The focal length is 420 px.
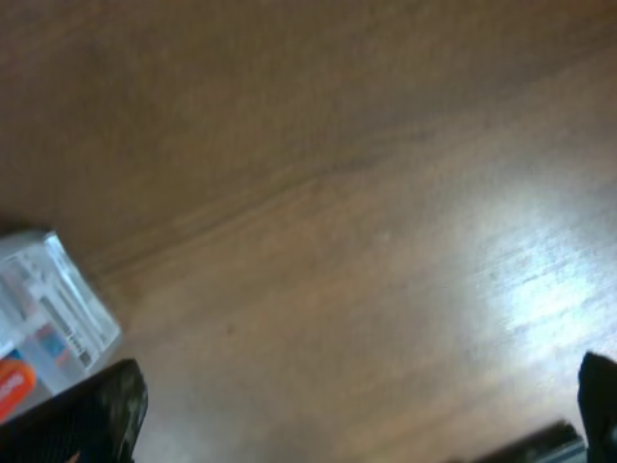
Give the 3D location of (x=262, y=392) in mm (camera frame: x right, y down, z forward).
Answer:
(-40, 145, 380)

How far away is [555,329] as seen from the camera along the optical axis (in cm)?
36.0

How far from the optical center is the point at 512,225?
33.5cm

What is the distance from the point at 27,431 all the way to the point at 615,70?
39.7 centimetres

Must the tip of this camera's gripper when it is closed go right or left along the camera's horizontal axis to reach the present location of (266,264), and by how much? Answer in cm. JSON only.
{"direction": "left", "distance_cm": 4.2}

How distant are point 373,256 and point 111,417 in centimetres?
27.6

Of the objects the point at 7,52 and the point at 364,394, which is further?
the point at 364,394

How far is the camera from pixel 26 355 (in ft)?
0.852

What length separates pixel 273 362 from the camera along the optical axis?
1.219 ft

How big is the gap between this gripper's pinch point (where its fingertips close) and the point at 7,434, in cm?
6.1

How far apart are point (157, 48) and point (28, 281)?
7.12 inches

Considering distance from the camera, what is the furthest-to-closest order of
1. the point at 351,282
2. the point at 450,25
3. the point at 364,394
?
the point at 364,394 > the point at 351,282 > the point at 450,25

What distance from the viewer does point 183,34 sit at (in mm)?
303

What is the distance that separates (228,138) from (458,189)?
7.28 inches

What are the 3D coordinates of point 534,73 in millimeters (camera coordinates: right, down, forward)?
(173, -121, 303)

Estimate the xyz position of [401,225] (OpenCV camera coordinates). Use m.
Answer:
(0.077, -0.005, 0.337)

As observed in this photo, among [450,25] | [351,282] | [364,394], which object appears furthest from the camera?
[364,394]

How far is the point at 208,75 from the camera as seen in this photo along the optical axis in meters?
0.310

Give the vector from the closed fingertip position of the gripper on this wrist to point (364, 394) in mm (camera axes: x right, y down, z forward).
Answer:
(43, 115, 285)

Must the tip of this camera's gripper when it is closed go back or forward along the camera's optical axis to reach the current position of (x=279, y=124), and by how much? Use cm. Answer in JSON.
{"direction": "forward", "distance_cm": 22.3}

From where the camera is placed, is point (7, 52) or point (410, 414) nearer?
point (7, 52)

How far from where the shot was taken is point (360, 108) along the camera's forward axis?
12.34 inches

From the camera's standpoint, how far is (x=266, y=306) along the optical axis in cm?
35.7

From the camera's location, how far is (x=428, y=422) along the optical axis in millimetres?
387

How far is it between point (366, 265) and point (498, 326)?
0.439 ft

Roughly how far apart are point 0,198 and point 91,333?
126mm

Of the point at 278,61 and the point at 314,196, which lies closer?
the point at 278,61
